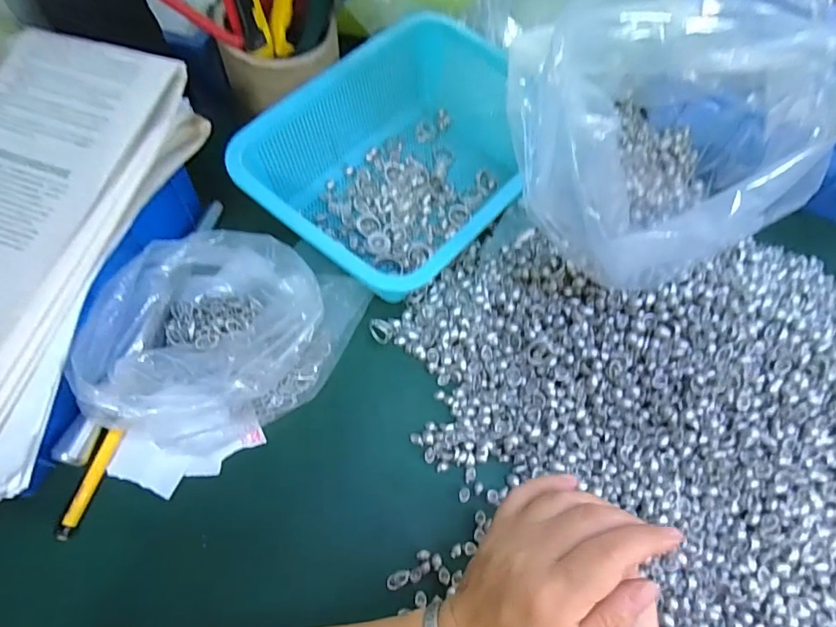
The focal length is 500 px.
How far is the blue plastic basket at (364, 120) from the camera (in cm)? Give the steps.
Edges: (301, 240), (498, 48)
True size ≈ 24.2 cm
Size in the image = sqrt((498 - 301)^2 + (240 - 48)^2) = 275 px
Depth = focal length * true size / size in the image = 500 * 24.2 / 275 = 44.0 cm
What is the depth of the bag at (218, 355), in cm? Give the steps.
Edges: (273, 236), (154, 444)
True size ≈ 17.6 cm
Size in the image = sqrt((273 - 154)^2 + (444 - 236)^2) = 240 px
Depth = focal length * true size / size in the image = 500 * 17.6 / 240 = 36.7 cm
